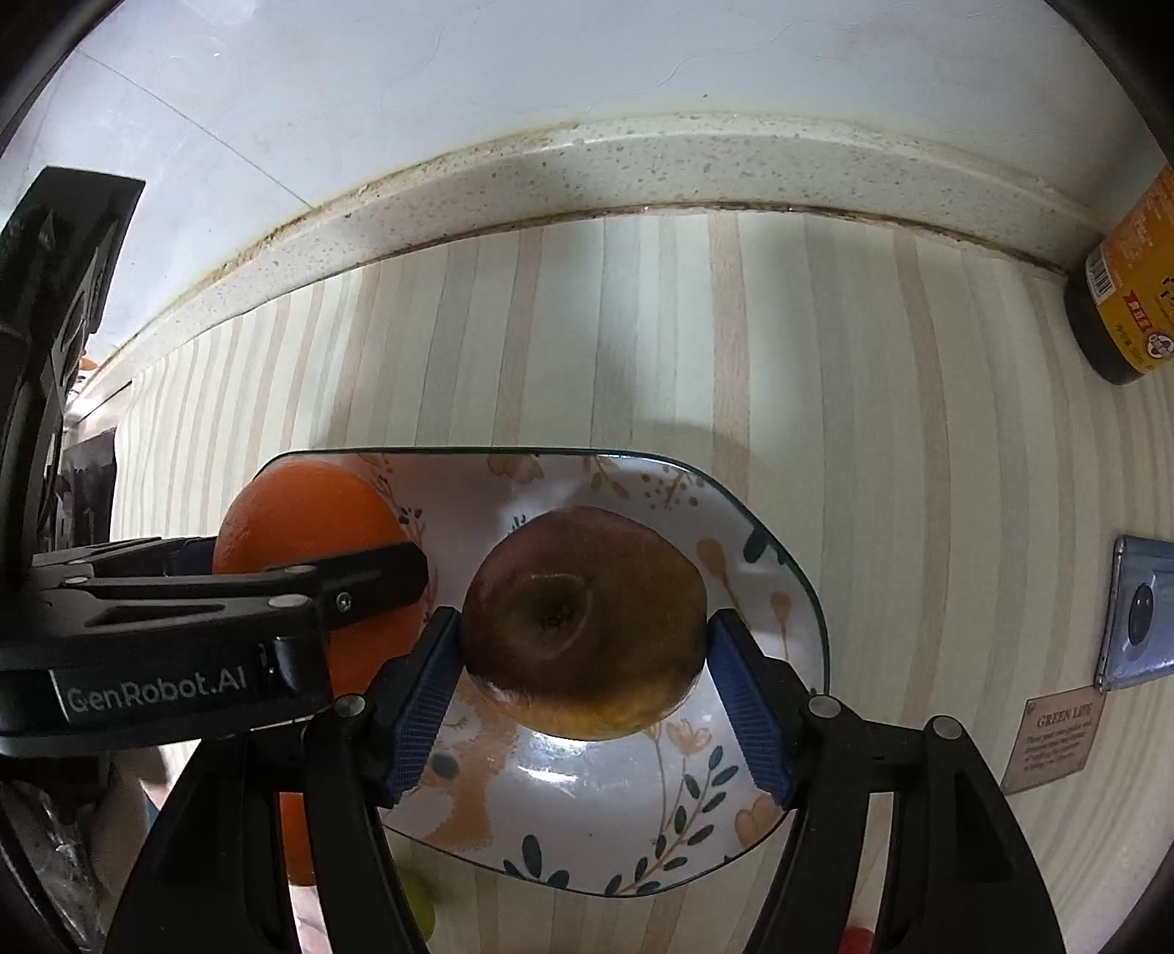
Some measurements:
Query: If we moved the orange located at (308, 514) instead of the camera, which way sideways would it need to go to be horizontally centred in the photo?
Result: right
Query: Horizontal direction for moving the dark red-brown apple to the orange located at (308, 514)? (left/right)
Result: left
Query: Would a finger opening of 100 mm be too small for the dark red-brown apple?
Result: no
